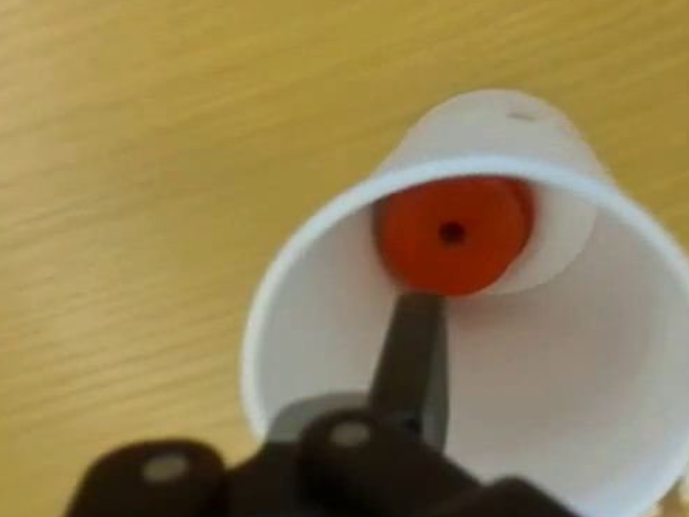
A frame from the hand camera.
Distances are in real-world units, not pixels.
Operator: Measure point (x=38, y=236) to point (x=595, y=420), straight line. Tell me briefly.
Robot: About 6.9 in apart.
Operator: Does point (x=109, y=341) fall at a range of less than 30 in from the camera? (Y/N)
Robot: Y
Operator: Estimate, in the real 3D scene, the distance from point (x=43, y=105) to point (x=31, y=411). Tell me briefly.
Robot: Around 4.0 in.
Operator: How much extra depth does point (x=31, y=411) have over point (x=31, y=33)? Answer in a sentence.
Robot: Depth difference is 2.0 in.
Operator: Checking: how far is point (x=595, y=420) from my camera right now? Answer in a sentence.
Robot: It's roughly 9.1 in from the lens.
Operator: What is the depth value of point (x=38, y=236)? Tell me briefly.
Robot: Around 12.7 in.
Operator: Distance of point (x=283, y=238) from the lens? Tell me briefly.
Robot: Depth: 12.3 in.
